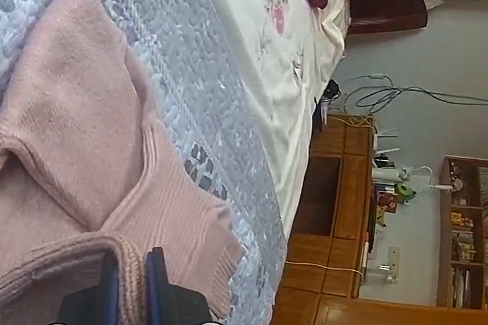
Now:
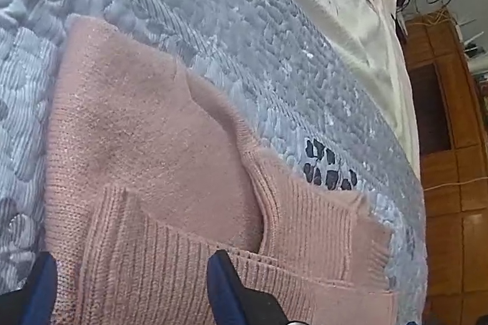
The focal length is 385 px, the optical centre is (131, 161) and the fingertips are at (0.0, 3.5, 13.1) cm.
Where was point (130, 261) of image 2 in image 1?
[51, 132]
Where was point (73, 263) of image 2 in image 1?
[19, 111]
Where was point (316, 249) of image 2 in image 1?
[175, 217]
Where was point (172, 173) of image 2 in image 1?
[94, 100]
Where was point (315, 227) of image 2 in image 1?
[180, 201]
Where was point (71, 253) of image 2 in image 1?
[20, 105]
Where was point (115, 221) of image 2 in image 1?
[50, 105]
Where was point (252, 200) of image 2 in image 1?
[139, 153]
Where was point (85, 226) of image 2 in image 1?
[33, 95]
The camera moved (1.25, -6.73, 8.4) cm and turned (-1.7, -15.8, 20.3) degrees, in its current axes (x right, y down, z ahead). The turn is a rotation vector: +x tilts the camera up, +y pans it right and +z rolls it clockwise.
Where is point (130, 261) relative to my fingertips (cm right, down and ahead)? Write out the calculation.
Same point in image 1: (51, 132)
Lens distortion: small
With the camera's turn undone = (51, 132) rotated by (1.7, 15.8, -20.3) degrees = (149, 132)
Parallax in y = 132 - 261 = -129 px
Pixels from centre = 132 - 161 = -29 px
Depth = (focal length * move down - pixels from centre * move ahead) / parallax = (385 * (-6.73) - (-29) * 8.4) / (-129) = (-2591.05 - (-243.6)) / (-129) = -2347.45 / (-129) = 18.2 cm
Right of the camera = (x - centre x) * depth / focal length = (130 - 131) * 18.2 / 385 = 0.0 cm
Down from the camera = (y - centre y) * depth / focal length = (261 - 161) * 18.2 / 385 = 4.7 cm
From the fingertips = (right, down, depth) - fingertips = (0.0, 4.7, 18.2) - (0.0, 3.5, 13.1) = (0.0, 1.2, 5.1) cm
Between the fingers? no
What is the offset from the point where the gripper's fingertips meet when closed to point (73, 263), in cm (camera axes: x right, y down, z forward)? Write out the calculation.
Same point in image 1: (19, 111)
Lens distortion: small
With the camera's turn undone = (19, 111) rotated by (1.7, 15.8, -20.3) degrees = (114, 124)
Parallax in y = 124 - 263 = -139 px
Pixels from centre = 124 - 161 = -37 px
Depth = (focal length * move down - pixels from centre * move ahead) / parallax = (385 * (-6.73) - (-37) * 8.4) / (-139) = (-2591.05 - (-310.8)) / (-139) = -2280.25 / (-139) = 16.4 cm
Right of the camera: about -2.6 cm
Down from the camera: about 4.5 cm
From the fingertips = (right, down, depth) - fingertips = (-2.6, 4.5, 16.4) - (0.0, 3.5, 13.1) = (-2.6, 1.0, 3.3) cm
Between the fingers? no
